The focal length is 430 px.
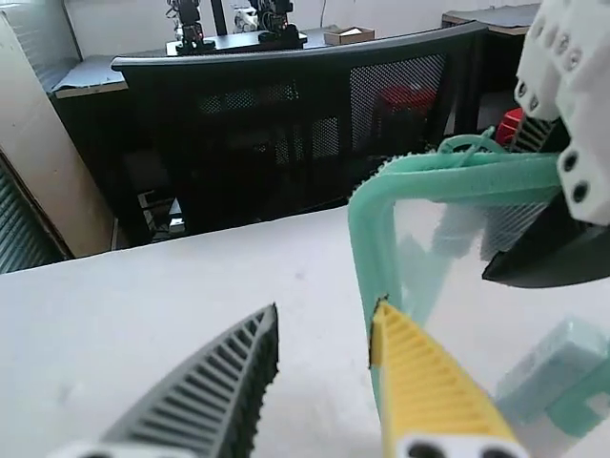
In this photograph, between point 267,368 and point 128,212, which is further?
point 128,212

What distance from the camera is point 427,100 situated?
1.988ft

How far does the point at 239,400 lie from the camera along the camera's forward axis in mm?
96

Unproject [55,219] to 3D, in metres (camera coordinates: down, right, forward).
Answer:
(-0.020, -0.549, 0.948)

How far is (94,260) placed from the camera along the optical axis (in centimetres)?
49.3

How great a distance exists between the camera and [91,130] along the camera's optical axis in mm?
1348

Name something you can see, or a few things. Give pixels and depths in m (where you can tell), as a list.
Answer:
- pale green block (553, 373)
- black chair (287, 125): 0.580 m

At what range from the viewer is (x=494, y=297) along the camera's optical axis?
386 millimetres

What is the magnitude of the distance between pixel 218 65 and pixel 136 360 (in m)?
0.31

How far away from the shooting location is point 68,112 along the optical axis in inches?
48.53

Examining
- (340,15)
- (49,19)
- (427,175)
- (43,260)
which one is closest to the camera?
(427,175)

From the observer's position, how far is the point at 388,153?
664mm

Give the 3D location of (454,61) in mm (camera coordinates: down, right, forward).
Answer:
(-216, 191, 557)

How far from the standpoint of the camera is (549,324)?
13.94 inches

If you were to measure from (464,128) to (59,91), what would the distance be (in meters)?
1.68

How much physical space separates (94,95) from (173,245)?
1.01m

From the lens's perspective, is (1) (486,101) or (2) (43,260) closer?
(2) (43,260)

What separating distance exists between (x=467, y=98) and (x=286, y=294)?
1862 mm
